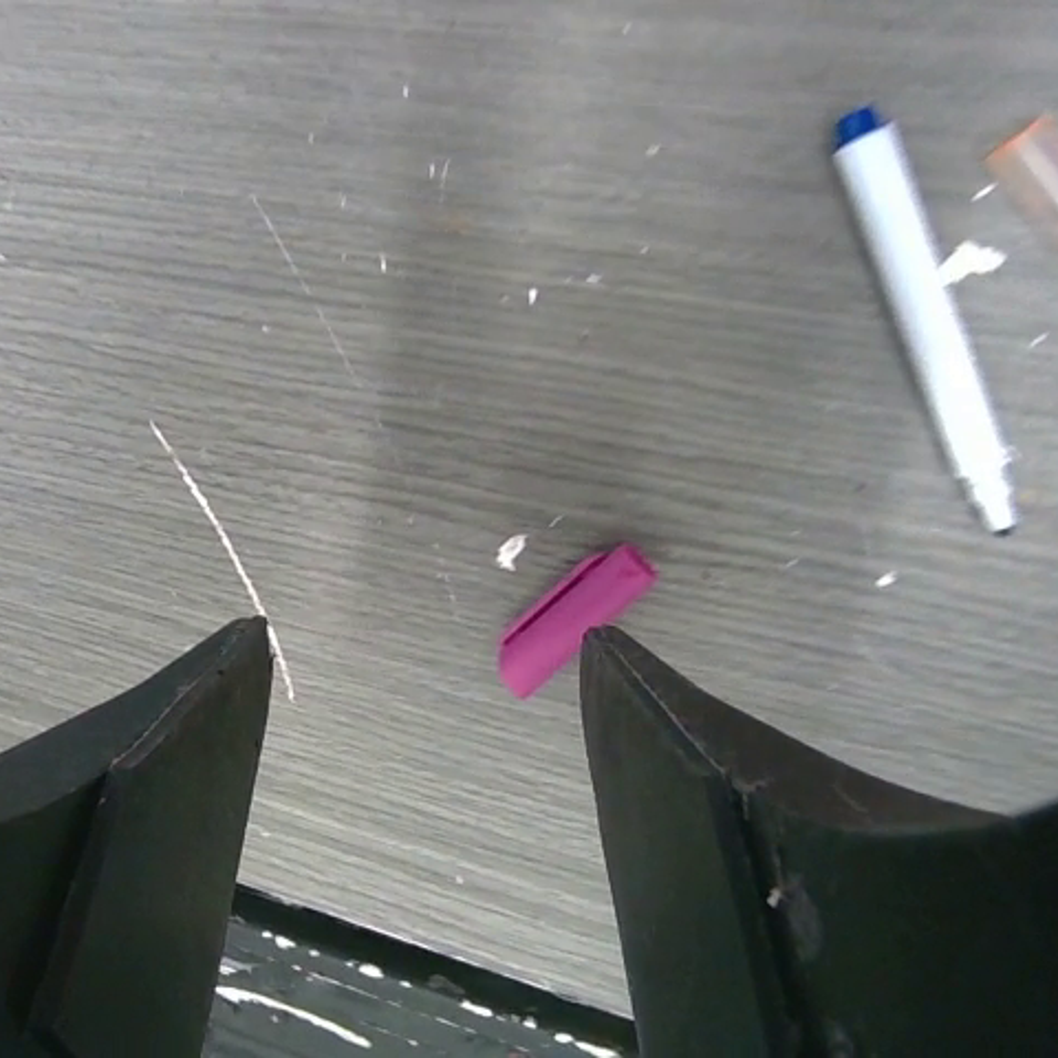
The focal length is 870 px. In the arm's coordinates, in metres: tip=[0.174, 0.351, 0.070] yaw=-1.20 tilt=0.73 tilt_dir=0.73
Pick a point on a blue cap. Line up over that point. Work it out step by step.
Blue cap: at (867, 120)
Going straight down, the gripper lands at: (501, 569)
Gap right in the image ≈ 0.070 m
Gap up in the image ≈ 0.091 m
Image right, in the arm's axes = (cos(yaw), sin(yaw)) = (cos(-1.20), sin(-1.20)) = (0.362, -0.932)
Image up, in the arm's axes = (-sin(yaw), cos(yaw)) = (0.932, 0.362)
Move = gap right × image right + gap up × image up = 0.070 × (0.362, -0.932) + 0.091 × (0.932, 0.362) = (0.110, -0.032) m
Goal = tip + move = (0.174, 0.351) + (0.110, -0.032) = (0.284, 0.319) m
Distance to move = √(0.110² + (-0.032)²) = 0.115 m
Lined up already (within 0.02 m)? 0.115 ≥ 0.02, so no
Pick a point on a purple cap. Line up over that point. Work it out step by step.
Purple cap: at (607, 583)
Going straight down, the gripper lands at: (501, 569)
Gap right in the image ≈ 0.026 m
Gap up in the image ≈ 0.001 m
Image right, in the arm's axes = (cos(yaw), sin(yaw)) = (cos(-1.20), sin(-1.20)) = (0.362, -0.932)
Image up, in the arm's axes = (-sin(yaw), cos(yaw)) = (0.932, 0.362)
Move = gap right × image right + gap up × image up = 0.026 × (0.362, -0.932) + 0.001 × (0.932, 0.362) = (0.010, -0.024) m
Goal = tip + move = (0.174, 0.351) + (0.010, -0.024) = (0.184, 0.327) m
Distance to move = √(0.010² + (-0.024)²) = 0.026 m
Lined up already (within 0.02 m)? 0.026 ≥ 0.02, so no
